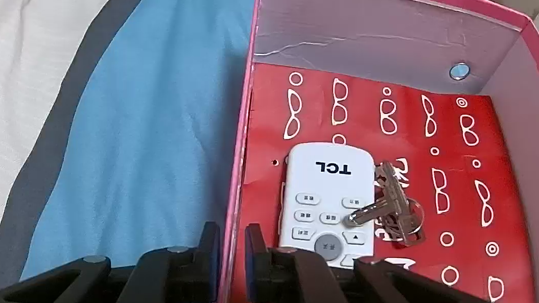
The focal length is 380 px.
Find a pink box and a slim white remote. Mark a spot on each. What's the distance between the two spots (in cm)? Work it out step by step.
Pink box: at (359, 22), depth ~ 24.1 cm
Slim white remote: at (328, 179), depth ~ 22.0 cm
Difference in the image plane ~ 10.8 cm
Depth difference = 24.1 - 22.0 = 2.1 cm
Total distance = sqrt(difference in the image plane**2 + depth difference**2) = sqrt(10.8**2 + 2.1**2) = 11.0 cm
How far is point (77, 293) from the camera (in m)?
0.072
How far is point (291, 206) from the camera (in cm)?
21.5
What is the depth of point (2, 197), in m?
0.231
